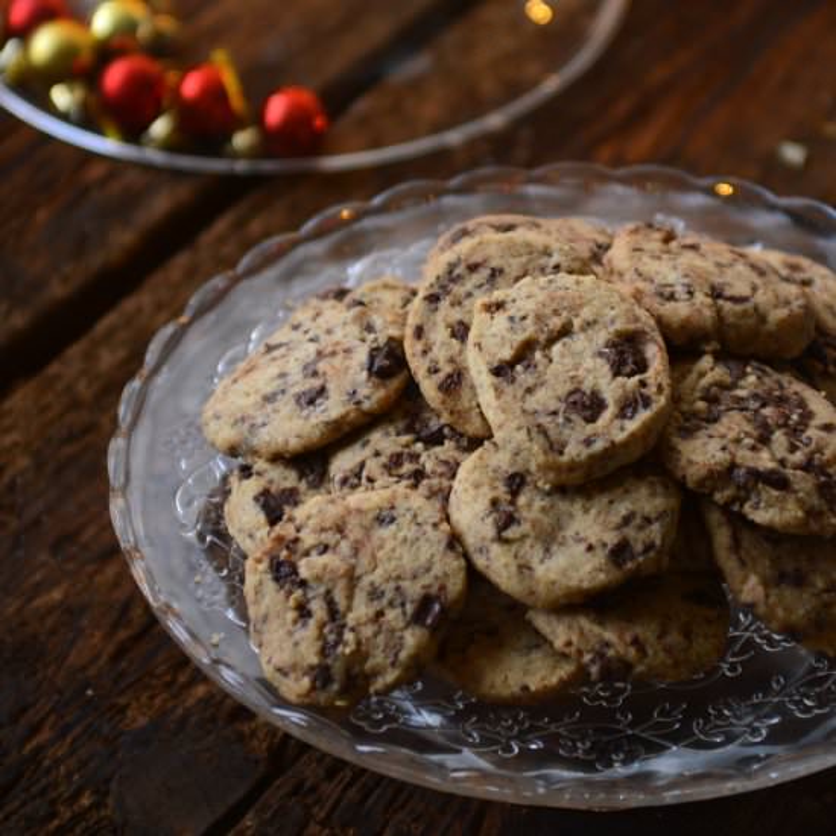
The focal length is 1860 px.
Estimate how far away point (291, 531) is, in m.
0.47
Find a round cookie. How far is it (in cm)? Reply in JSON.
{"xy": [353, 595], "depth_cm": 46.0}
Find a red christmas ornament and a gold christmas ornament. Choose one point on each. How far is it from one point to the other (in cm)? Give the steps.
Red christmas ornament: at (133, 91), depth ~ 66.1 cm
Gold christmas ornament: at (60, 50), depth ~ 67.3 cm
Offset across the image ~ 3.3 cm
Depth offset = 67.3 - 66.1 = 1.2 cm
Straight-line distance = sqrt(offset across the image**2 + depth offset**2) = sqrt(3.3**2 + 1.2**2) = 3.5 cm
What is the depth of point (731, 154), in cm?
65.5
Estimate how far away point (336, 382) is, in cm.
49.0
